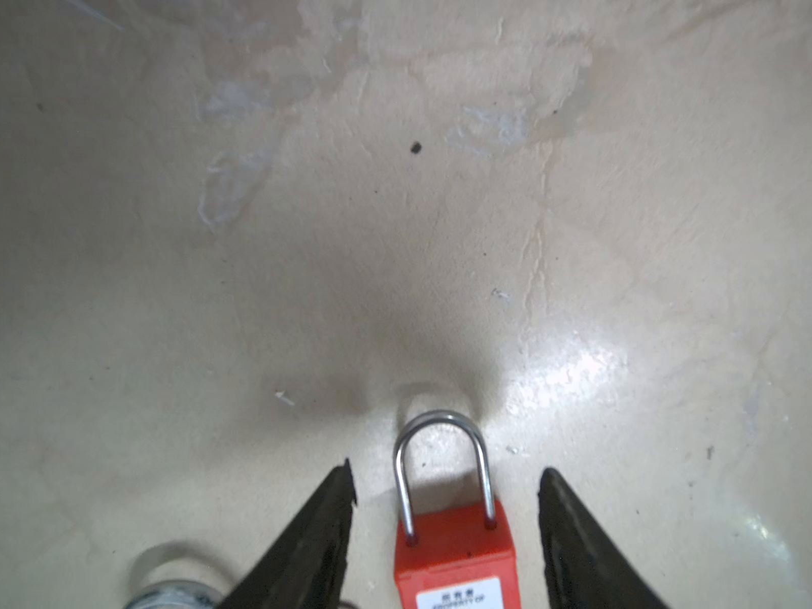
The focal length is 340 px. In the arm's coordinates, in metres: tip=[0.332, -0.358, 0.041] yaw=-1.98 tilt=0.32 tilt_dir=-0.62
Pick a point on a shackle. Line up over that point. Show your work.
Shackle: at (400, 485)
Spot straight below the gripper: (438, 438)
Offset right in the picture ≈ -0.014 m
Offset up in the picture ≈ -0.013 m
Picture right, in the arm's axes = (cos(yaw), sin(yaw)) = (cos(-1.98), sin(-1.98)) = (-0.398, -0.917)
Picture up, in the arm's axes = (-sin(yaw), cos(yaw)) = (0.917, -0.398)
Move = offset right × picture right + offset up × picture up = -0.014 × (-0.398, -0.917) + (-0.013) × (0.917, -0.398) = (-0.006, 0.018) m
Goal = tip + move = (0.332, -0.358) + (-0.006, 0.018) = (0.326, -0.340) m
Length of the move = √((-0.006)² + 0.018²) = 0.019 m
Lined up before the move (within 0.02 m)? 0.019 < 0.02, so yes
